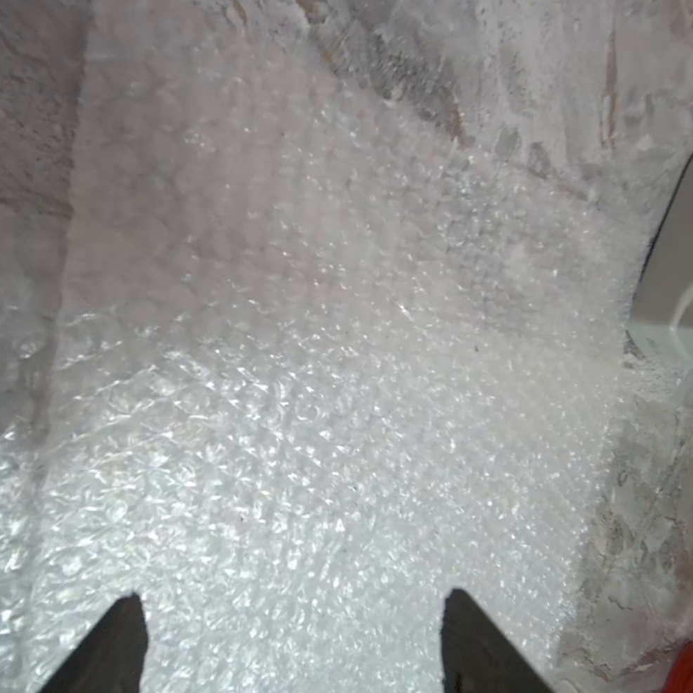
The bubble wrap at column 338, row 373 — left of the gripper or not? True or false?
false
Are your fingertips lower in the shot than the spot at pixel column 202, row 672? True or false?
false
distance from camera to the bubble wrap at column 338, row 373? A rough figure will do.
17 cm
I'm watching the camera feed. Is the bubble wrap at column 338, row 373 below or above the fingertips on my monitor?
above
